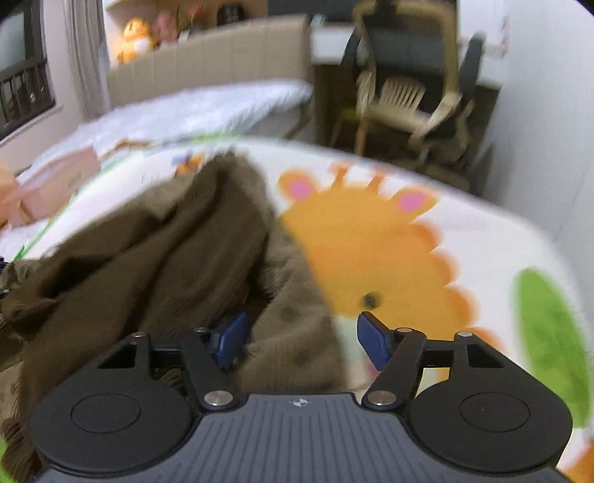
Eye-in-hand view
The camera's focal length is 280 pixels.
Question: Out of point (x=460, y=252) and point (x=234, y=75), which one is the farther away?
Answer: point (x=234, y=75)

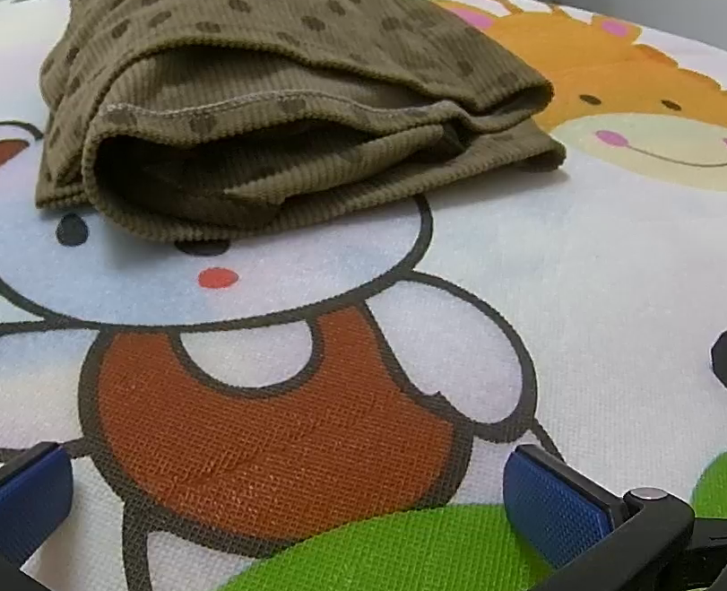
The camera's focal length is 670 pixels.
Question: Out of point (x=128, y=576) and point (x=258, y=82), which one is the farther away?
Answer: point (x=258, y=82)

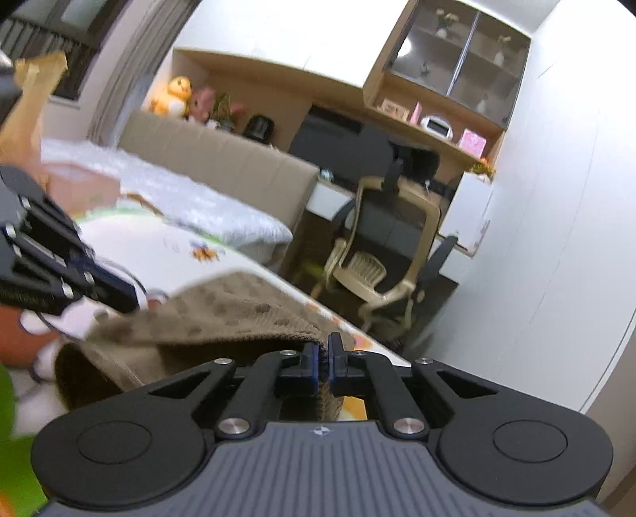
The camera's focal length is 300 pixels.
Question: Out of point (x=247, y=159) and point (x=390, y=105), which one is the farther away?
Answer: point (x=390, y=105)

